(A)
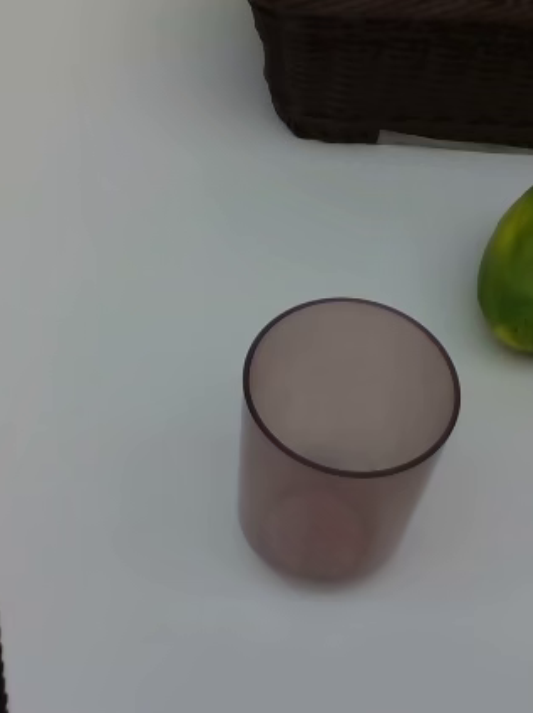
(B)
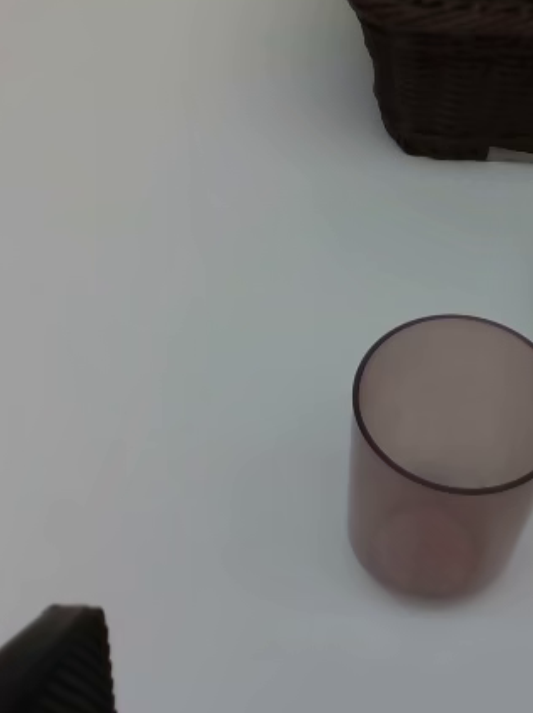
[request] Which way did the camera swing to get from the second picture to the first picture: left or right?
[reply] right
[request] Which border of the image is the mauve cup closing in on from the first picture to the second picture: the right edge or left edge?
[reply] right edge
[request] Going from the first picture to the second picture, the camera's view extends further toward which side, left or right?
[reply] left
